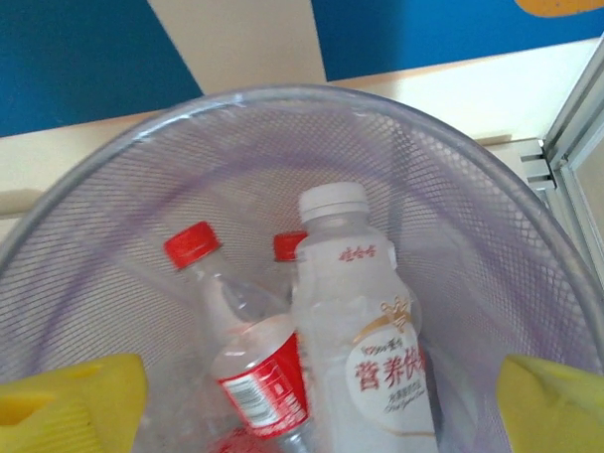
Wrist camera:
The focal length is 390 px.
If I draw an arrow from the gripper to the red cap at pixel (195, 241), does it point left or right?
left
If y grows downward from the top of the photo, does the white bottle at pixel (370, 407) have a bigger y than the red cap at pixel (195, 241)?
yes
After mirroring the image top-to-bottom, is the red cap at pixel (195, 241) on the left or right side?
left
